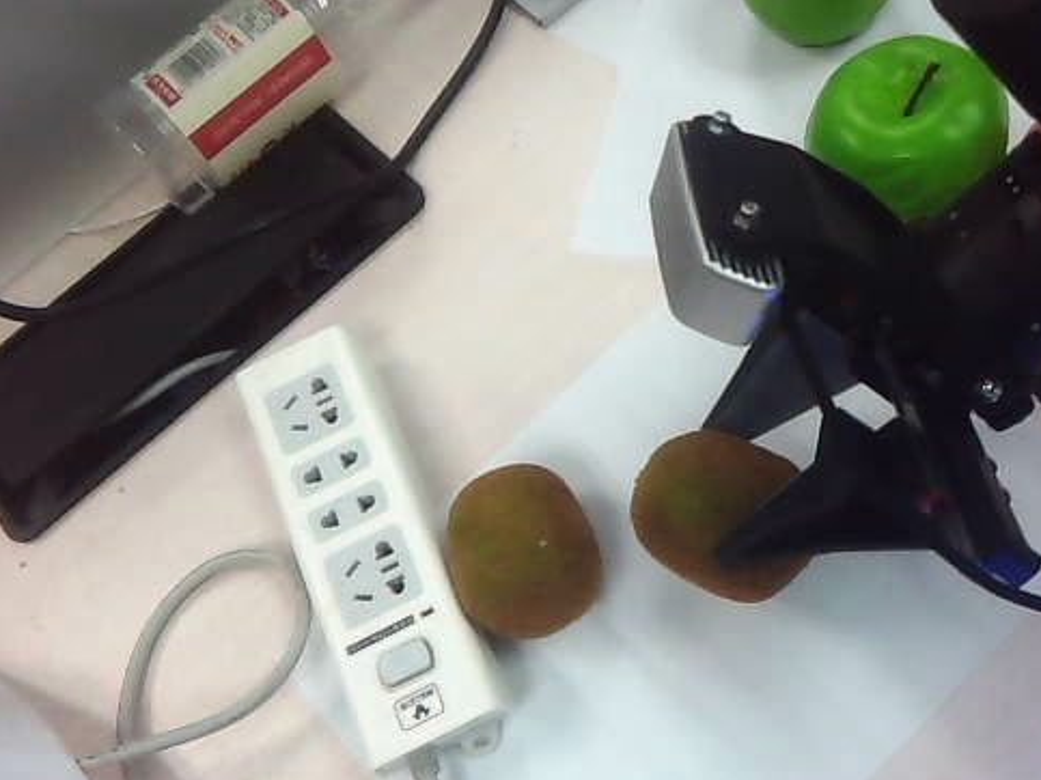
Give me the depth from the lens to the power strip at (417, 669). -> 37.8 centimeters
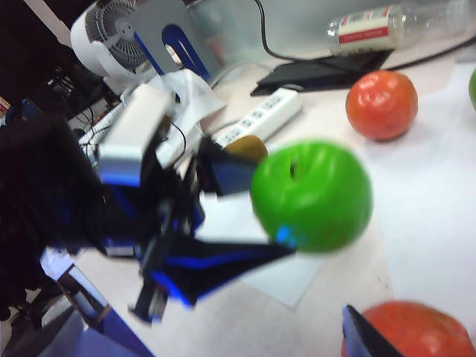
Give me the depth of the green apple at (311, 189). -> 19.9 centimeters
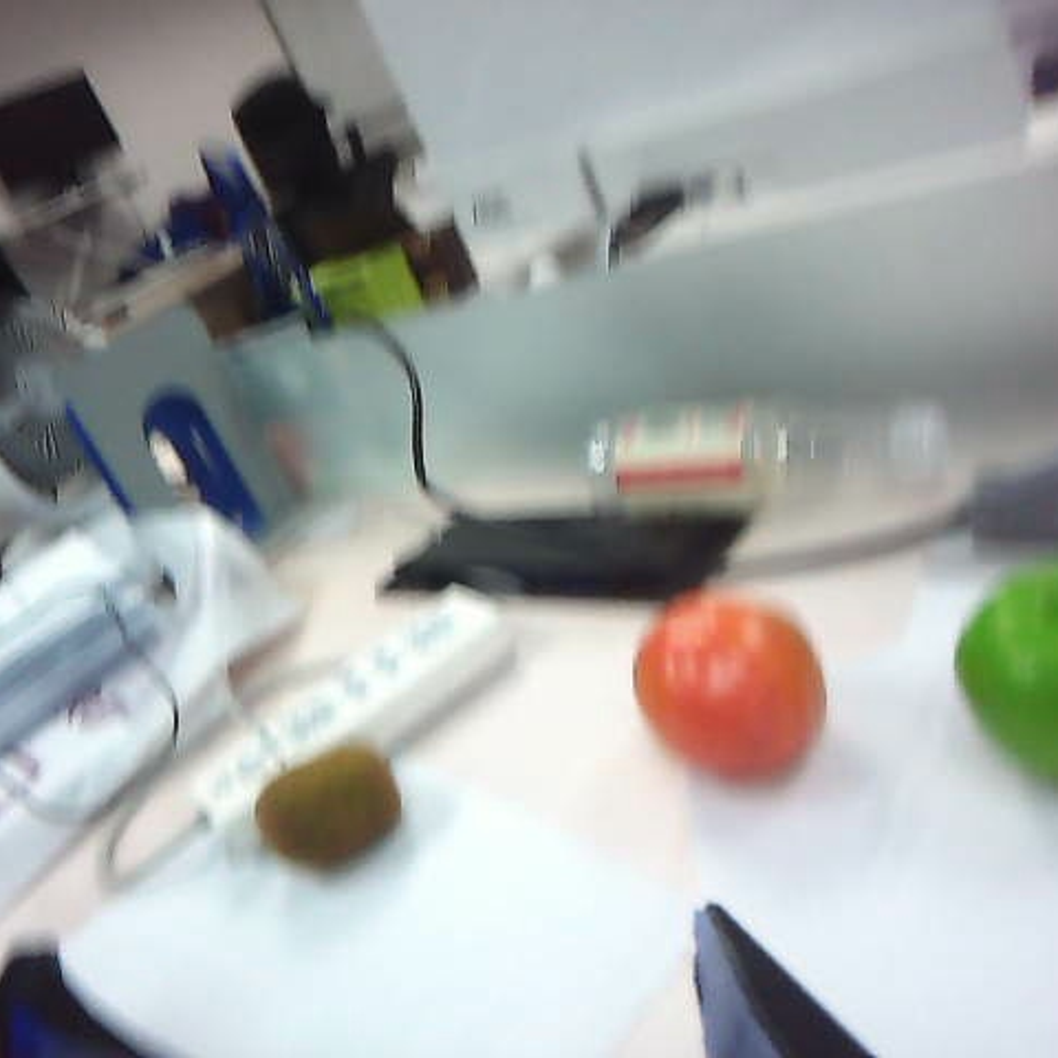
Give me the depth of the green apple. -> 33.2 centimeters
